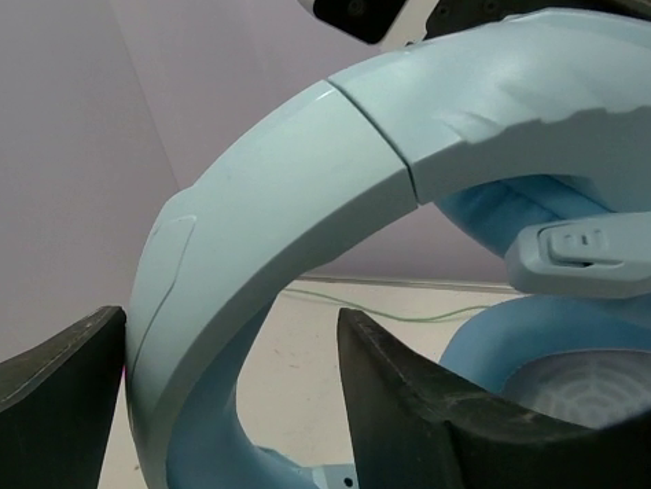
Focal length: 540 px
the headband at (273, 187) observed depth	9.8 cm.
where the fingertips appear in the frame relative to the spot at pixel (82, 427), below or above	Above.
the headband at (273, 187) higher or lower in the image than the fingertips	Higher.
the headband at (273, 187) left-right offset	Right 1.0 cm.
